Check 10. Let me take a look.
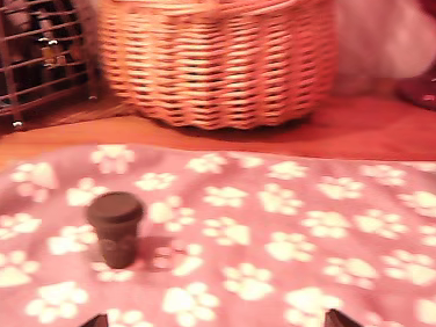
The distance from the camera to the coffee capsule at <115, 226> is 297 millimeters.
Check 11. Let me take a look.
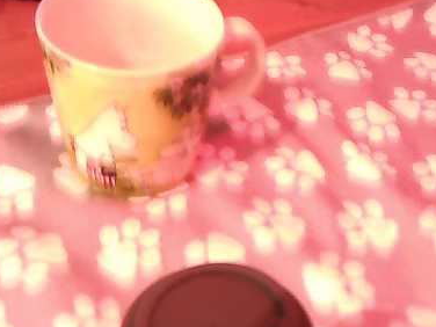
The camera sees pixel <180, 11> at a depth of 262 millimeters.
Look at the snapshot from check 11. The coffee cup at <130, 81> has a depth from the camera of 207 millimeters.
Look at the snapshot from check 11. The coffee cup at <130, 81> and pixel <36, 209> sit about 87 millimeters from each other.
